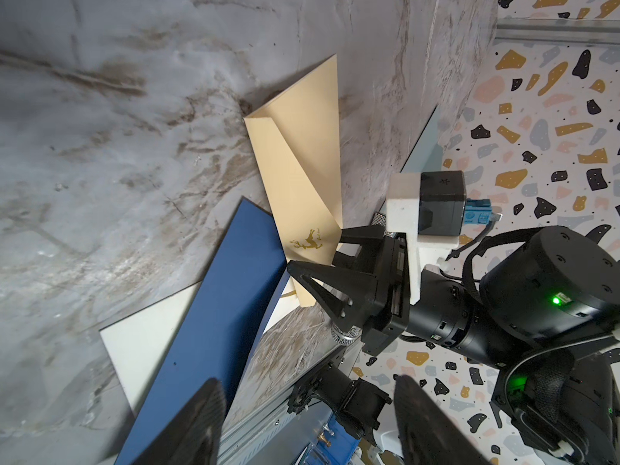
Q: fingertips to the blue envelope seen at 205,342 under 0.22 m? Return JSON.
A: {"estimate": true}
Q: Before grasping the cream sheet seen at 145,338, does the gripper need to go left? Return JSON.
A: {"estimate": true}
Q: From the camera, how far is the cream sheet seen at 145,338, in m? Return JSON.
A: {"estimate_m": 0.180}
